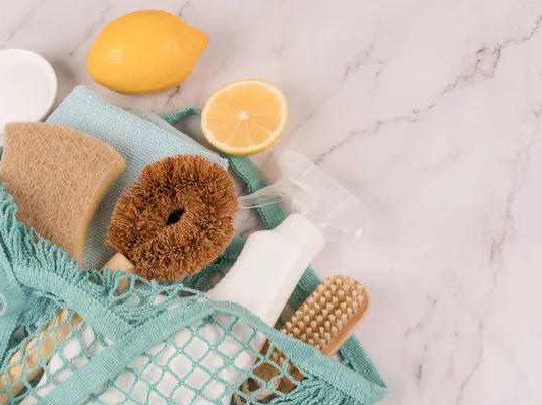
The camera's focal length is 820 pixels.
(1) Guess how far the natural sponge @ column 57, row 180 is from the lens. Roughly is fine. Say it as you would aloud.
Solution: five hundred seventy millimetres
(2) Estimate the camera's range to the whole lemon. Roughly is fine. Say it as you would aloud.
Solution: five hundred ninety-eight millimetres
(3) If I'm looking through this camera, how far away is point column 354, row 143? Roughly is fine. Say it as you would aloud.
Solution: six hundred thirty-nine millimetres
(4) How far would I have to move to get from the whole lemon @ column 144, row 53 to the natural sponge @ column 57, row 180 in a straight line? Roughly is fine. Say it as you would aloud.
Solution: one hundred thirteen millimetres
